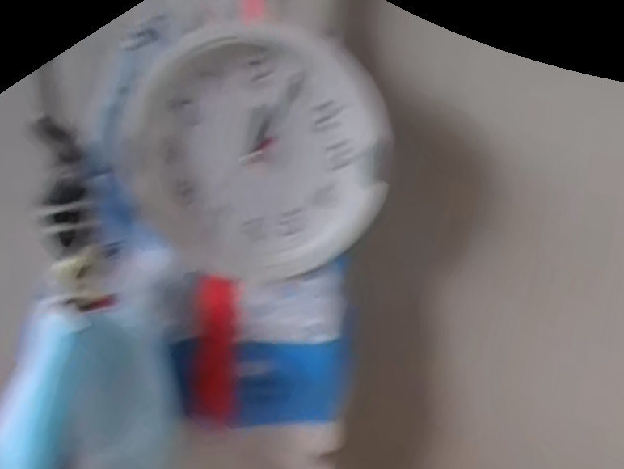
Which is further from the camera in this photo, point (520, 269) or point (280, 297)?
point (520, 269)

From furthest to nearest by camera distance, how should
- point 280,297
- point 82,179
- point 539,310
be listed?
1. point 539,310
2. point 280,297
3. point 82,179

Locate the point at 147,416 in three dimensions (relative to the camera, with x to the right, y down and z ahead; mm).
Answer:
(-96, 106, 369)

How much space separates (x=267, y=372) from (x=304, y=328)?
4.1 cm

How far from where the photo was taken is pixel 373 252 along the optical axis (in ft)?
1.625

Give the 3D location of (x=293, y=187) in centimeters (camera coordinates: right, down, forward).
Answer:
(-1.2, -3.0, 40.0)

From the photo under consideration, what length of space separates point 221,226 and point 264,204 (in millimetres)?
31

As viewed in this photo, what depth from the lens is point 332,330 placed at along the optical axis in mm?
425

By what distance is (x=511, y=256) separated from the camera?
57.3 centimetres

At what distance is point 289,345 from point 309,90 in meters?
0.169

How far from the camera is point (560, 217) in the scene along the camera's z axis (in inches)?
23.24

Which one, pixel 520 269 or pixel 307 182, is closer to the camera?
pixel 307 182

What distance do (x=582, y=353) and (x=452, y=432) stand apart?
0.146 meters

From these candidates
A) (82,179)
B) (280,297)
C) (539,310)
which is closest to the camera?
(82,179)

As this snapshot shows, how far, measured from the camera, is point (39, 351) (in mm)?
331

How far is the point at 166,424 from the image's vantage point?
1.249 ft

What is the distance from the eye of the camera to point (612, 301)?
58.6cm

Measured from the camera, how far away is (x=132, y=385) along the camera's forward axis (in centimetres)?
36.2

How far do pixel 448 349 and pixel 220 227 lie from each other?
0.239 meters

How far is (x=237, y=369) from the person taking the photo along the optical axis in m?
0.430

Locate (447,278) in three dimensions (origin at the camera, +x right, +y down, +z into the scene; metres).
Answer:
(0.116, 0.038, 0.542)

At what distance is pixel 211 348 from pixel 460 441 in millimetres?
242
